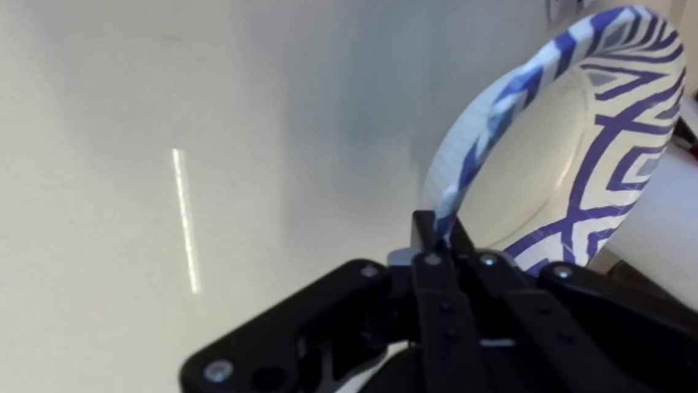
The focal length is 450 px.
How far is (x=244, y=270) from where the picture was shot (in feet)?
0.638

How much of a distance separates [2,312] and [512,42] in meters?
0.228

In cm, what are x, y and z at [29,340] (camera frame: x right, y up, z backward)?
(-11.4, -5.2, -16.1)

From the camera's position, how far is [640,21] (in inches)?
5.45

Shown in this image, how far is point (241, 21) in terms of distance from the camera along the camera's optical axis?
0.145m

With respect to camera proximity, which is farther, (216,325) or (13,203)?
(216,325)

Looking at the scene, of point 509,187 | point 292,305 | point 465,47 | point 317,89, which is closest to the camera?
point 292,305

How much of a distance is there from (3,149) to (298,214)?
10.3cm

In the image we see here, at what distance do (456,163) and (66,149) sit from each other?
120 millimetres

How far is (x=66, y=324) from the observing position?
165 millimetres

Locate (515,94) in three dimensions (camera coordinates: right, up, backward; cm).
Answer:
(4.8, 3.0, -13.1)

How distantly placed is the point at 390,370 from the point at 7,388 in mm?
158

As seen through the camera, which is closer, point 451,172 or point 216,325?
point 451,172

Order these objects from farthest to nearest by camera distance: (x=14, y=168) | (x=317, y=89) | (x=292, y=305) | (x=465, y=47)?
(x=465, y=47), (x=317, y=89), (x=14, y=168), (x=292, y=305)

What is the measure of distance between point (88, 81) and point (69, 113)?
1.1 centimetres

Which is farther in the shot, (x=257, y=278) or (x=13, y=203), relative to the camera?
(x=257, y=278)

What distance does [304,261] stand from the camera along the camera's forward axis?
21.0cm

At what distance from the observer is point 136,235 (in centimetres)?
16.2

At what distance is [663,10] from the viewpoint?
250 mm

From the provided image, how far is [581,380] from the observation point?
0.075 meters

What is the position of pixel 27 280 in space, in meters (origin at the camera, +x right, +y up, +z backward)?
(-0.108, -0.028, -0.151)

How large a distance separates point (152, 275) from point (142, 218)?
0.026m

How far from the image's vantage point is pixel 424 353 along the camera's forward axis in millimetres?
83
